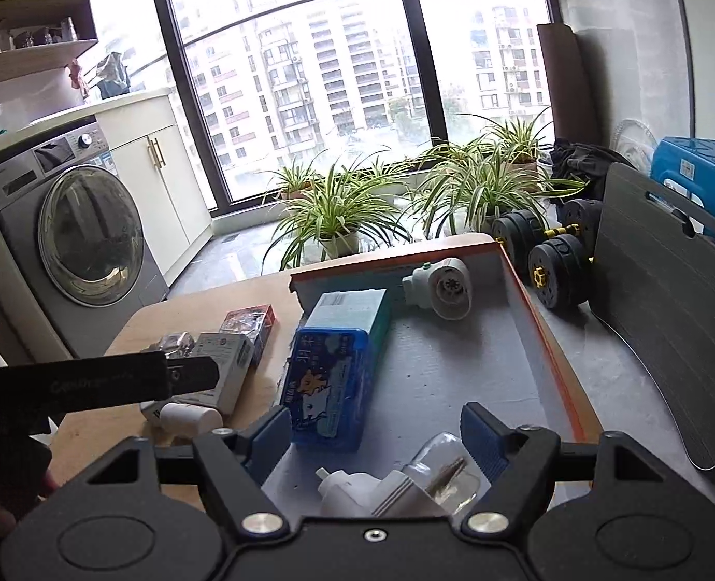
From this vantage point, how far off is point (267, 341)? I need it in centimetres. Approx. 40.7 cm.
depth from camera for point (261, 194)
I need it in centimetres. Approx. 197.7 cm.
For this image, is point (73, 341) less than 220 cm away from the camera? Yep.
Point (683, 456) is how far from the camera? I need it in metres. Approx. 0.456 m.
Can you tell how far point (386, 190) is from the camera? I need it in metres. Approx. 1.614 m.
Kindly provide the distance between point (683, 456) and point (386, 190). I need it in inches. Approx. 56.5 in.
